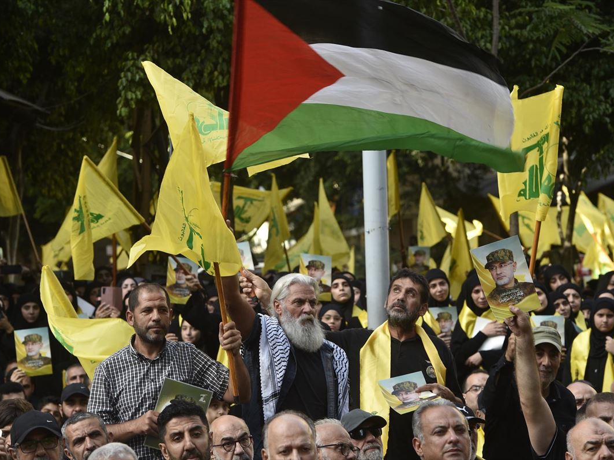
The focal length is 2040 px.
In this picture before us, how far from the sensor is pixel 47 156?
3725 cm

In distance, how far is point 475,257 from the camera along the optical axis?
10.4m

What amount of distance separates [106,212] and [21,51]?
11.2 meters

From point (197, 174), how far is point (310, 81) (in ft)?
2.50

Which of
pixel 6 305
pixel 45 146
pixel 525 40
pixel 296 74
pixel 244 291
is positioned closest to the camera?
pixel 296 74

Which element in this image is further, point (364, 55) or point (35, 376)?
point (35, 376)

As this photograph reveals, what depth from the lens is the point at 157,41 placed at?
2722 centimetres

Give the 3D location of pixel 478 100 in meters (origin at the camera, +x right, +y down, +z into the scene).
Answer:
(0.92, -0.69, 10.95)

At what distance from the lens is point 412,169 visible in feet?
144

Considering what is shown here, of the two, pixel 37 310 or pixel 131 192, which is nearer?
pixel 37 310

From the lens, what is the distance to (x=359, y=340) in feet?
41.4

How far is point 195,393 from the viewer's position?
1080 cm

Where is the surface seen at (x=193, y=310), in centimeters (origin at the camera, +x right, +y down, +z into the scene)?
(-93, 67, 1677)

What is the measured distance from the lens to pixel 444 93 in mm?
10803

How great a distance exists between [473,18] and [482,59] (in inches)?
622

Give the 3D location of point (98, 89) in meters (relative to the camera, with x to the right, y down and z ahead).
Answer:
(-3.32, -2.25, 32.51)

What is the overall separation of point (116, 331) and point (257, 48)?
4.76m

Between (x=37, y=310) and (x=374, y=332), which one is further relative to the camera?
(x=37, y=310)

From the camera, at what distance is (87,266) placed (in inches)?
712

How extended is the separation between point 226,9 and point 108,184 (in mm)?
7158

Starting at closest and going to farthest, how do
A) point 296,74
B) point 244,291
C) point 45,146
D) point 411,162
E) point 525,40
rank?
point 296,74
point 244,291
point 525,40
point 45,146
point 411,162

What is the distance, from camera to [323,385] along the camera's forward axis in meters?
11.5

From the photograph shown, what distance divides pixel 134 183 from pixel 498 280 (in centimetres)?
2375
